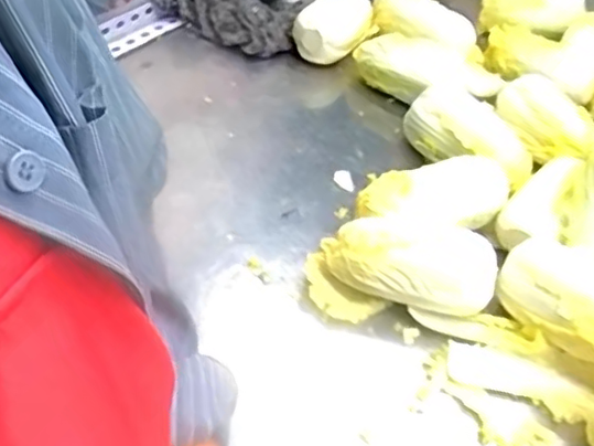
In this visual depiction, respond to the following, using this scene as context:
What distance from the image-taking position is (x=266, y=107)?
0.75 m

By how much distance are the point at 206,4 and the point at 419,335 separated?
47.4cm

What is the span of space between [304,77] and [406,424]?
16.98 inches

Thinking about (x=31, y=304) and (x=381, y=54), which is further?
(x=381, y=54)

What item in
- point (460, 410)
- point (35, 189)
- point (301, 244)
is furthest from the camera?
point (301, 244)

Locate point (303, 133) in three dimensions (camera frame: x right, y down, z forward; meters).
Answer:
(0.006, -0.095, 0.722)

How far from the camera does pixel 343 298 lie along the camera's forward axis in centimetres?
58.1

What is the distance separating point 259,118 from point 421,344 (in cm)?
30.2

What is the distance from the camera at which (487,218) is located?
0.63 metres

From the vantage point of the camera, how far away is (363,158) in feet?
2.32

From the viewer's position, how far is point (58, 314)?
0.20m

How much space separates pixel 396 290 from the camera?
0.56 meters

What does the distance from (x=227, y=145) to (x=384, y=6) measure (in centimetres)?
27.3

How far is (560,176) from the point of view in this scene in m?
0.66

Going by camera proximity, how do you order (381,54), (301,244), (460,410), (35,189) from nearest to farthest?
(35,189) < (460,410) < (301,244) < (381,54)

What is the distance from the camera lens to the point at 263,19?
0.80 metres

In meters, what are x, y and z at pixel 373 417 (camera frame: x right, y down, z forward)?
(0.055, 0.145, 0.525)

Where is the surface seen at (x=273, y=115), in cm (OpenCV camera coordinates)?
(-2.6, -11.6, 73.7)

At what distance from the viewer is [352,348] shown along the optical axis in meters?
0.57

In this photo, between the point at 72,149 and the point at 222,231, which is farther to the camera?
the point at 222,231

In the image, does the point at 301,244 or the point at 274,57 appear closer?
the point at 301,244

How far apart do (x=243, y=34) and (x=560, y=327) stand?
46.6 cm

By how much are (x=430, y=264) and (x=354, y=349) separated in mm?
95
